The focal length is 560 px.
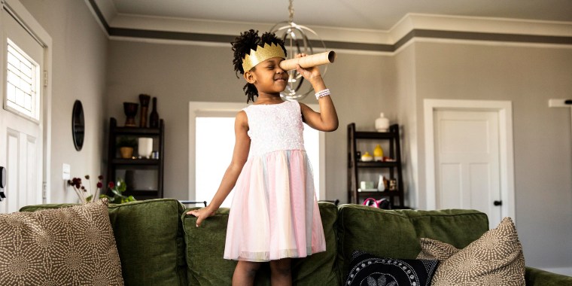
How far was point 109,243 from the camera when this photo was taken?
1.87 metres

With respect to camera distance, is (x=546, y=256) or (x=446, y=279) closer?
(x=446, y=279)

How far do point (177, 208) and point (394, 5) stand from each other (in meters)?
3.77

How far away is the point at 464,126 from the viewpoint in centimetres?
583

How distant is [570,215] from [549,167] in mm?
572

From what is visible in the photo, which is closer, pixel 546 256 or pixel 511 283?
pixel 511 283

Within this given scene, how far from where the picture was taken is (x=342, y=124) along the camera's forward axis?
6008mm

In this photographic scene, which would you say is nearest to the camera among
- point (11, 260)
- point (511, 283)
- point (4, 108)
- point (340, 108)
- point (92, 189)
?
point (11, 260)

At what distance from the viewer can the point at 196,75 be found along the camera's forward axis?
5.77 metres

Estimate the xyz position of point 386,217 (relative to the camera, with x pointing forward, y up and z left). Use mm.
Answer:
(2299, -308, -413)

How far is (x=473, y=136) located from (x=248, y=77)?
170 inches

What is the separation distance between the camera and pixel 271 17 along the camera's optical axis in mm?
5621

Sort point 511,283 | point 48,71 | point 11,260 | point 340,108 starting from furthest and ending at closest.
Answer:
1. point 340,108
2. point 48,71
3. point 511,283
4. point 11,260

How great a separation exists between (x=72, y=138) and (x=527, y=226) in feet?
14.7

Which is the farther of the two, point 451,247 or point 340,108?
point 340,108

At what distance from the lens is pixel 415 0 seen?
512 cm

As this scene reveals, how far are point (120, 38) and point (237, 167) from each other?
13.3ft

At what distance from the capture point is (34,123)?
3.43m

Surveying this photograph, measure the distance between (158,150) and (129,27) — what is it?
127 cm

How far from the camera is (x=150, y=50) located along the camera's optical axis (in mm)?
5699

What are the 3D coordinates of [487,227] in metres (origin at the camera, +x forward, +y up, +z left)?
(2.38, -0.36, -0.86)

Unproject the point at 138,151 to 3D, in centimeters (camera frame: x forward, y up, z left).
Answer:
(545, -8, 143)

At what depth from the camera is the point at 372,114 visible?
6.11 metres
